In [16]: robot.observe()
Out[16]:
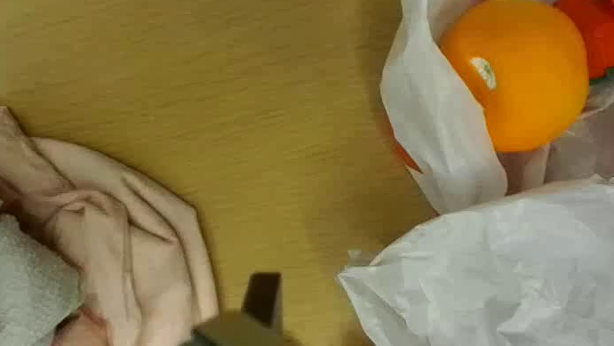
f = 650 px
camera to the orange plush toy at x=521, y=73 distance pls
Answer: 30.8 cm
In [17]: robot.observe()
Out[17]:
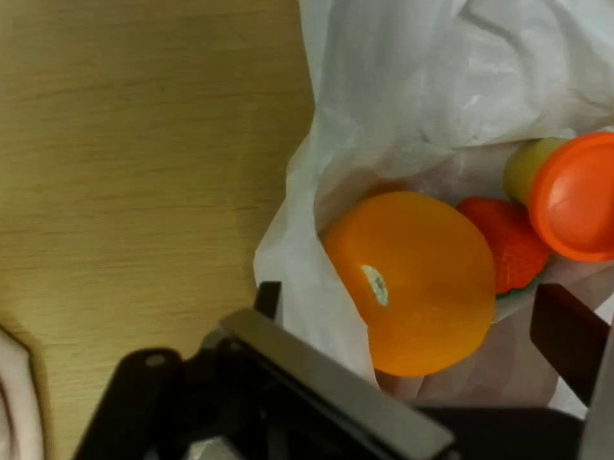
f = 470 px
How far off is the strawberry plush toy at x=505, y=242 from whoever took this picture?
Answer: 20.6 cm
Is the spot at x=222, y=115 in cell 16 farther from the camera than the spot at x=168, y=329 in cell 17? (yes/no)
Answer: yes
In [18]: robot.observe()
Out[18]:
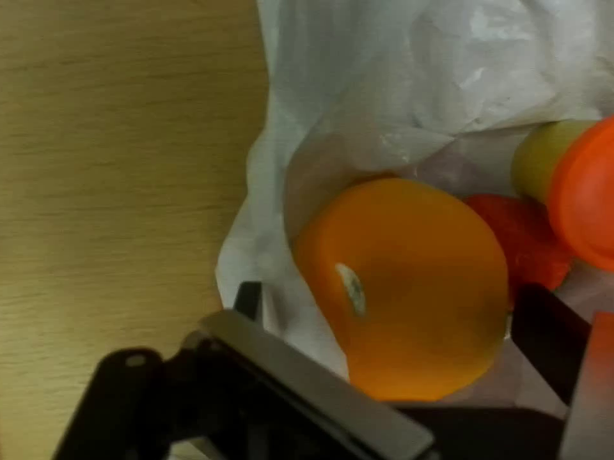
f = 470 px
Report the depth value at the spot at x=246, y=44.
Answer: 18.7 cm
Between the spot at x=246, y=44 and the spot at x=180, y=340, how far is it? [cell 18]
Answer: 14.1 cm
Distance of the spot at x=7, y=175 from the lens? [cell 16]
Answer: 40.9 cm
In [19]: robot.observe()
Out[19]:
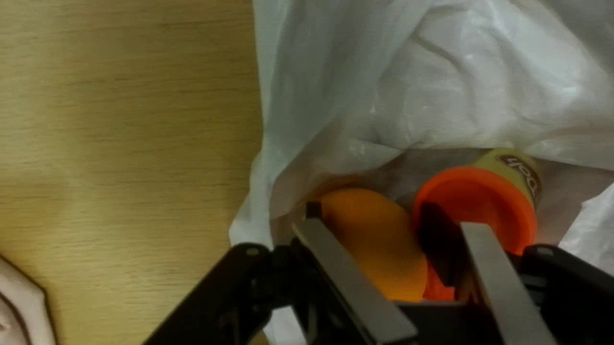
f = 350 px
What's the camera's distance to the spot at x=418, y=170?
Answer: 20.4 cm
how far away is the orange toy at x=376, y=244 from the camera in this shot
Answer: 15.2 cm
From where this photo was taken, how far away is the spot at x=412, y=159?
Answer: 20.2 cm
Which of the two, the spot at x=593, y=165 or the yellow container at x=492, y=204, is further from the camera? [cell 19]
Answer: the spot at x=593, y=165
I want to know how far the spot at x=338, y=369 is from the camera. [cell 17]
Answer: 9.5 cm
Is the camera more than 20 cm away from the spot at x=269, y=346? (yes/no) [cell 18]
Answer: no
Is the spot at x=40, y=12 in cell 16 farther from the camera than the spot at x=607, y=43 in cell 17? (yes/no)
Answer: yes
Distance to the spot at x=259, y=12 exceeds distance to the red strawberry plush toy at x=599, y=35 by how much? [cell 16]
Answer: 5.4 cm
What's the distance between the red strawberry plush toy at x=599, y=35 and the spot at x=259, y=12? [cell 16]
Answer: 18.6 cm
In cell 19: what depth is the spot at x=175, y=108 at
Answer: 20.4 cm
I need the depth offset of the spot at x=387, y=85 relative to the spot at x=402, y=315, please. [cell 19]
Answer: 10.4 cm
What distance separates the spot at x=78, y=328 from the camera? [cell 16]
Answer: 43.7 cm
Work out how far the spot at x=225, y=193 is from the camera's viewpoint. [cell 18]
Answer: 20.6 cm
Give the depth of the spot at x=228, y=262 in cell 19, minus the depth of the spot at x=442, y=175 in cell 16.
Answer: -25.3 cm
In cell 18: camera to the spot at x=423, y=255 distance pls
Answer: 15.2 cm
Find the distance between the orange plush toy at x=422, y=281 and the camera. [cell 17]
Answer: 18.3 cm
